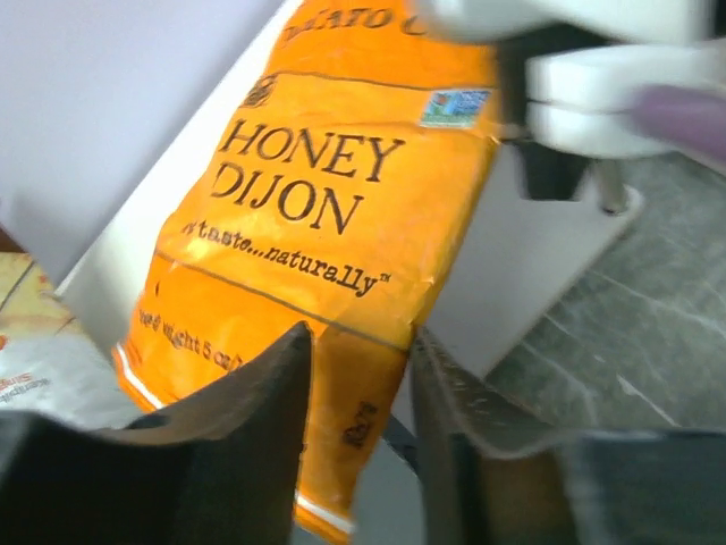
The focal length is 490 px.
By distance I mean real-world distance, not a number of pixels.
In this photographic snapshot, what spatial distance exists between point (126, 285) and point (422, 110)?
0.870ft

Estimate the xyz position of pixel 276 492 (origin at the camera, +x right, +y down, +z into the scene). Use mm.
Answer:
(-15, 39, 87)

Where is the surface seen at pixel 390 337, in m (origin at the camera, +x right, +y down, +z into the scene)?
(0.008, 0.020, 0.147)

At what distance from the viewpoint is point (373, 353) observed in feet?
0.481

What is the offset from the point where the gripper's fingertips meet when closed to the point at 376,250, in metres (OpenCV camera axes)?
(0.005, -0.026, 0.012)

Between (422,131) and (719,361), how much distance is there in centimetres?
42.1

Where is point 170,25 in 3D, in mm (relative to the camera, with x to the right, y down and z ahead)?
(-132, -170, 341)

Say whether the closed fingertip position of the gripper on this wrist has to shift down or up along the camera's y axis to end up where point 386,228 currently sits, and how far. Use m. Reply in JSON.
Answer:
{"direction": "up", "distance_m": 0.033}

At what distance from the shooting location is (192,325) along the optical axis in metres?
0.183

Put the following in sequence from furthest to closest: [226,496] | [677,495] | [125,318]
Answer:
[125,318] > [226,496] > [677,495]

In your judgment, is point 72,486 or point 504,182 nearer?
point 72,486

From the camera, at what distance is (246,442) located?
0.072 metres

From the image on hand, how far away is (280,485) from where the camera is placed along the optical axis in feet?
0.299

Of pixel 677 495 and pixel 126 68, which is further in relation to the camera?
pixel 126 68

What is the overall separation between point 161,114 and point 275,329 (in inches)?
10.92

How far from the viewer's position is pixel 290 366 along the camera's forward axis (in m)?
0.109

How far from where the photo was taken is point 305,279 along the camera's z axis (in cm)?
16.7

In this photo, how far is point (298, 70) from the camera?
22.4 cm

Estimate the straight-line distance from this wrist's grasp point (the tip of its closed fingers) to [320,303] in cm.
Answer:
1.9

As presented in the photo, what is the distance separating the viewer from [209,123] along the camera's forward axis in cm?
36.4

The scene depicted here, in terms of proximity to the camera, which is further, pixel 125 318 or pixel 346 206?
pixel 125 318

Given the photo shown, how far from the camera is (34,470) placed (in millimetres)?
33

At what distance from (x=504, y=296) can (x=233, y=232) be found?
1.198ft

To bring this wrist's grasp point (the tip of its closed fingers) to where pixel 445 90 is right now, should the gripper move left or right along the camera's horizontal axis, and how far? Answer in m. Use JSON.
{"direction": "right", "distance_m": 0.031}

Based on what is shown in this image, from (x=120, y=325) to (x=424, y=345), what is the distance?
28.5 cm

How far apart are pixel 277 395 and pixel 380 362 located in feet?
0.187

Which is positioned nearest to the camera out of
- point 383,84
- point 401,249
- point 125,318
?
point 401,249
